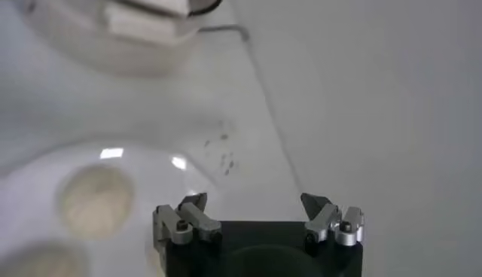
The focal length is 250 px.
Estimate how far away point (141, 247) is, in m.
0.322
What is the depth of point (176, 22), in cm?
41.0
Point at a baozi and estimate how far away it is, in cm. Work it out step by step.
Pixel: (96, 199)
Edge pixels: (74, 176), (119, 226)
Apparent span = √((119 − 74)² + (226 − 176)²) = 67 px
Real span ≈ 8.4 cm
Distance from the camera = focal length × real span / apparent span = 250 × 8.4 / 67 = 31.3 cm
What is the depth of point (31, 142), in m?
0.285
